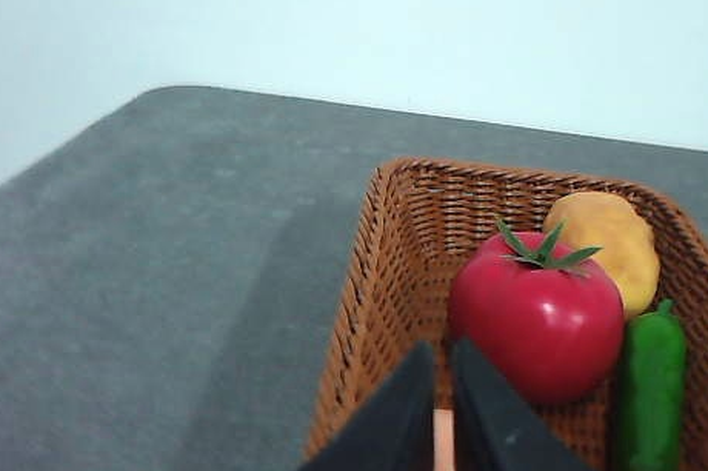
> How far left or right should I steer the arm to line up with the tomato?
That's 41 mm right.
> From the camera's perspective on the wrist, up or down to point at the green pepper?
It's down.
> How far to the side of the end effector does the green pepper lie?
It's 85 mm right.
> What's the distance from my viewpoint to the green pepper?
298 mm.
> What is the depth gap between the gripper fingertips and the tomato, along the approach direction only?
It's 155 mm.
